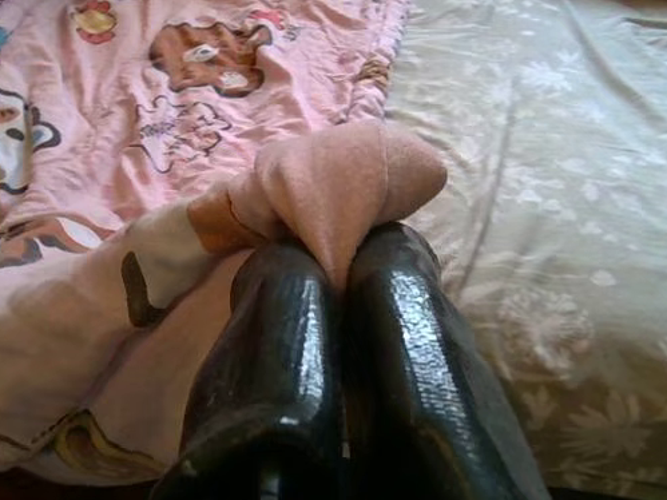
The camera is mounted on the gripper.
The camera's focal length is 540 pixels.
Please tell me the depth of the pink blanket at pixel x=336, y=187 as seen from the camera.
3.2 inches
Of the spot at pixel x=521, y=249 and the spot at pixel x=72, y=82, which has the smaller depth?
the spot at pixel x=521, y=249
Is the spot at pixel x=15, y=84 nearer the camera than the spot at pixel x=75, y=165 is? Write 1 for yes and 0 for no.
0
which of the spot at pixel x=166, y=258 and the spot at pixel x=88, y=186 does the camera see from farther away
the spot at pixel x=88, y=186
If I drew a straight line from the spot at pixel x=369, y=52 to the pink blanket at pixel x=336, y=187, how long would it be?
32.2 inches
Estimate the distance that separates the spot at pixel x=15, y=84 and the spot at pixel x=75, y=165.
8.7 inches
